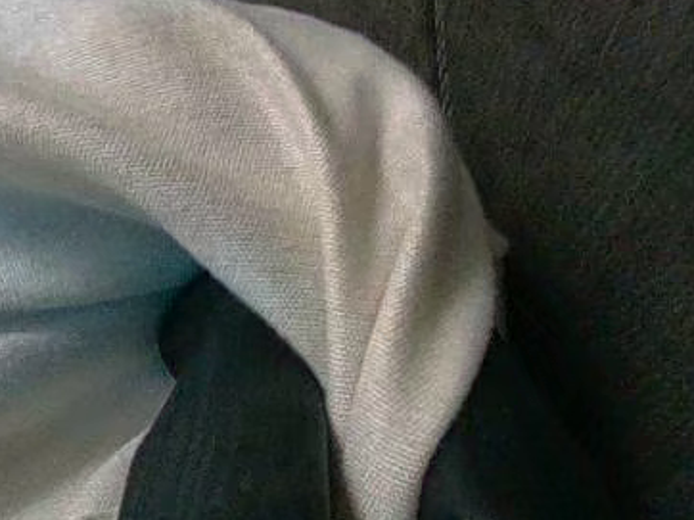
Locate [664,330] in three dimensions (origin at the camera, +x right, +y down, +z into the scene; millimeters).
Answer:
(36, 8, 93)

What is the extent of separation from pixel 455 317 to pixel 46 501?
0.181 feet

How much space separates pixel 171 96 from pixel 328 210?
20mm

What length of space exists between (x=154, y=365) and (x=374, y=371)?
0.037 meters

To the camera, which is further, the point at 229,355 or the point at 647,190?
the point at 647,190

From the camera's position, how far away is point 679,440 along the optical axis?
0.307ft

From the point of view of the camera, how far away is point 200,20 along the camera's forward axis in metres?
0.079

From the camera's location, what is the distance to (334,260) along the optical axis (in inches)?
2.67

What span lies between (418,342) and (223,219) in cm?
2.1

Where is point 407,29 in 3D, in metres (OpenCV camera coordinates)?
(0.011, -0.041, 0.140)

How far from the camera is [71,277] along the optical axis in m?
0.082

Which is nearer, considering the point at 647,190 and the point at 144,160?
the point at 144,160

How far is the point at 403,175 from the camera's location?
7.4cm

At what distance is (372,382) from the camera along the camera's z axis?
6.5 cm

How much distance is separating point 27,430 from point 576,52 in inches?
3.20

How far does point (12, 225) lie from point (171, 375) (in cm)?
2.6

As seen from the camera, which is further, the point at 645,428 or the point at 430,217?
the point at 645,428

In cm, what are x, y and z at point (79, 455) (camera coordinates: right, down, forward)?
(-3.2, 2.4, 9.1)

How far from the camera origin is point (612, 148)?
97 mm

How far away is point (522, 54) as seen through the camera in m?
0.111

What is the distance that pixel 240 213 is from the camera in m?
0.071
